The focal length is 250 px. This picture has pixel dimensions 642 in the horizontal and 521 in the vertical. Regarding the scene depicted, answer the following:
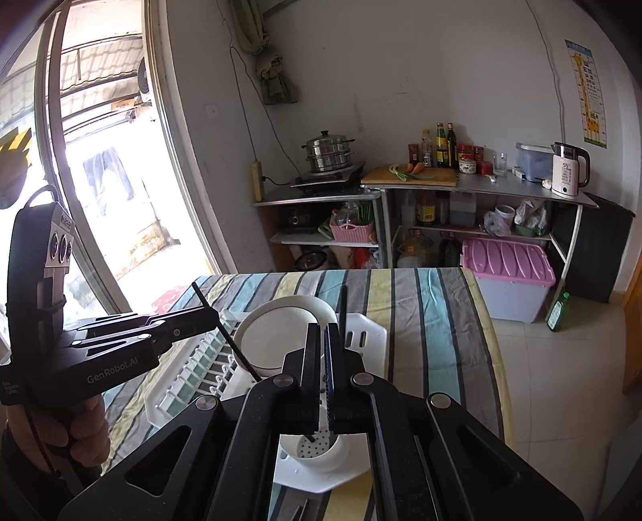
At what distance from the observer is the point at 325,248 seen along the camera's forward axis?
166.3cm

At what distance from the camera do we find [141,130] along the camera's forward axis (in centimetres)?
204.7

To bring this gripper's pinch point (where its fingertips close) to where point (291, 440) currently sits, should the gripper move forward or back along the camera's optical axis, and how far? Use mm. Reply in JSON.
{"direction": "forward", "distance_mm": 84}

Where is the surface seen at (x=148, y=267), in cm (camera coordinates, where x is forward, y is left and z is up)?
(281.9, 234.7, 1.4)

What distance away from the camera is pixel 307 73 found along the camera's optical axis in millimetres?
1223

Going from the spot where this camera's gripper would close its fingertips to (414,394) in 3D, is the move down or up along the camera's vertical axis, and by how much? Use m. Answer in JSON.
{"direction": "down", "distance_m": 0.134}

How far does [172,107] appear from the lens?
0.876 meters

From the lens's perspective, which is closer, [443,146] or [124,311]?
[124,311]

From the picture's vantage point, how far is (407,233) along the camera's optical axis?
1409 mm

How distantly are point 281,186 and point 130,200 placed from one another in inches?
73.65

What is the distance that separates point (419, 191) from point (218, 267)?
1223 mm

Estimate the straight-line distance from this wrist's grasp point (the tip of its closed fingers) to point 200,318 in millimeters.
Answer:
92

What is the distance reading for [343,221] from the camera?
4.099ft

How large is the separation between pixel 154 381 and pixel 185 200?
1.052 meters

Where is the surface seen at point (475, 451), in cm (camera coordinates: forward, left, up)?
(4.7, -4.6, -5.4)

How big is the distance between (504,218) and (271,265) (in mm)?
1467

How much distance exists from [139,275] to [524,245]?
3.947 m

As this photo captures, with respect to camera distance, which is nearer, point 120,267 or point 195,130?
point 195,130

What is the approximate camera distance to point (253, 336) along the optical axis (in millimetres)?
353

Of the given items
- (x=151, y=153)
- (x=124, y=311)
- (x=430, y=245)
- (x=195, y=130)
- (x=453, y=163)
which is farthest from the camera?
(x=151, y=153)

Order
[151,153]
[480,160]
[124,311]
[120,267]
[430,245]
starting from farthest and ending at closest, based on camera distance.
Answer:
1. [120,267]
2. [151,153]
3. [430,245]
4. [480,160]
5. [124,311]

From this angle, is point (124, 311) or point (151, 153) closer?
point (124, 311)

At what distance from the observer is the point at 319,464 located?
0.195m

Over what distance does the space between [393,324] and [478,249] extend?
3.532ft

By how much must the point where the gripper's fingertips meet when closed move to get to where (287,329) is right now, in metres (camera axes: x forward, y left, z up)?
(0.236, 0.048, -0.055)

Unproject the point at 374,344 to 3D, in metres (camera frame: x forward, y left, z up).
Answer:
(0.363, -0.086, -0.117)

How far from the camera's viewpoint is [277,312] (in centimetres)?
37.9
